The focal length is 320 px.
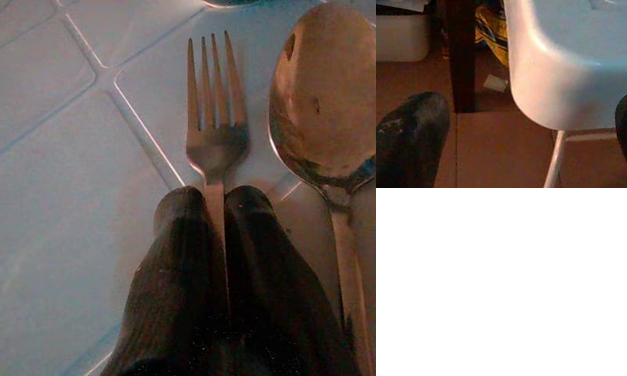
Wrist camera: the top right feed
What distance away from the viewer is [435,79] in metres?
0.92

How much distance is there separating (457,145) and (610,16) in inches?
29.44

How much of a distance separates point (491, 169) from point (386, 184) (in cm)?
76.7

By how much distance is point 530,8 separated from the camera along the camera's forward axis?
0.411 ft

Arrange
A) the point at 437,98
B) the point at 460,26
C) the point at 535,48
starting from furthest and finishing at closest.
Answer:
the point at 460,26 > the point at 535,48 > the point at 437,98

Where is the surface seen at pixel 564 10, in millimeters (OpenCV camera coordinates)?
(25, -34, 126)

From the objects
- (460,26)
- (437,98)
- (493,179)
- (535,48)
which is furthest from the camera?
(493,179)

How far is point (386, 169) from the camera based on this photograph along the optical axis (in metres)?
0.06

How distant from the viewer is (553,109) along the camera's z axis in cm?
13.2

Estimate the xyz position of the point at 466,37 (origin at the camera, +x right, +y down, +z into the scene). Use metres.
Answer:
(-0.075, -0.121, 0.679)

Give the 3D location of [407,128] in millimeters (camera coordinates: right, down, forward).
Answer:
(-22, 8, 73)

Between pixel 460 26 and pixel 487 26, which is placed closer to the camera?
pixel 460 26

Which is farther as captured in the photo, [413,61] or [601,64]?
[413,61]

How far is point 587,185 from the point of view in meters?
0.81

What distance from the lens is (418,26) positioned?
34.00 inches

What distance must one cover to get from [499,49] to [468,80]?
0.488 feet

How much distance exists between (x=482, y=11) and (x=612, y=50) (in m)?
0.81

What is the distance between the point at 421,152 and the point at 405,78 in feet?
2.86

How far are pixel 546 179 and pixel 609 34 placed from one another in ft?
2.18

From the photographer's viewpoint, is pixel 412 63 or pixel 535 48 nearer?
pixel 535 48

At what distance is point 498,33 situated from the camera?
34.21 inches

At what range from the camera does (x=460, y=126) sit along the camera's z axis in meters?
0.86

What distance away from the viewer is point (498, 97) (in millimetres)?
919
